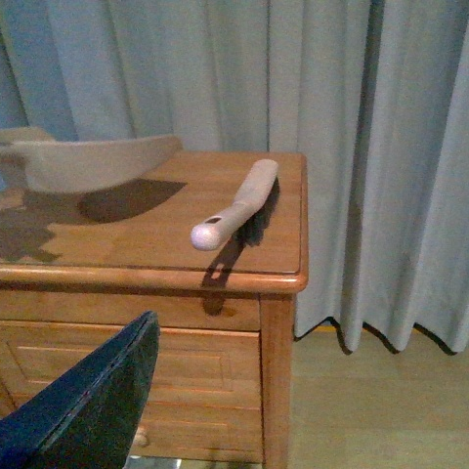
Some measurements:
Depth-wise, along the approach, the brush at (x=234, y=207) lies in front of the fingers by 29 cm.
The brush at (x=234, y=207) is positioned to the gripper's left.
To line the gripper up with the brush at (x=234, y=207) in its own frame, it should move 6 cm to the left and 10 cm down.
